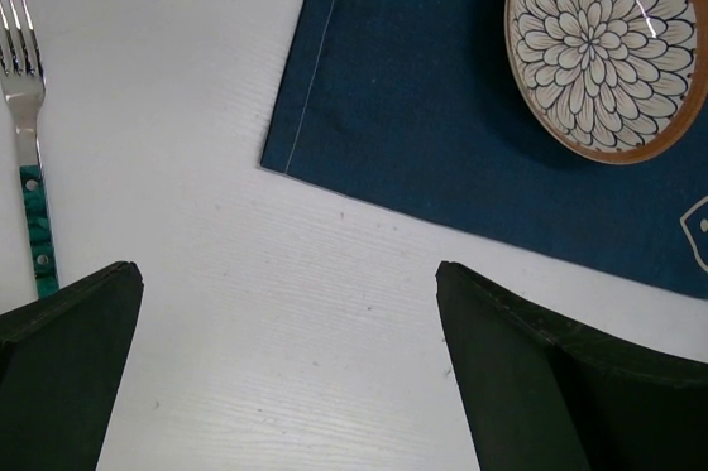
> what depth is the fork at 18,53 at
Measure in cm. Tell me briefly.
Around 29.7 cm.
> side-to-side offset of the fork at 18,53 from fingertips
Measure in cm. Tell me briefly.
Estimate: 16.9 cm left.
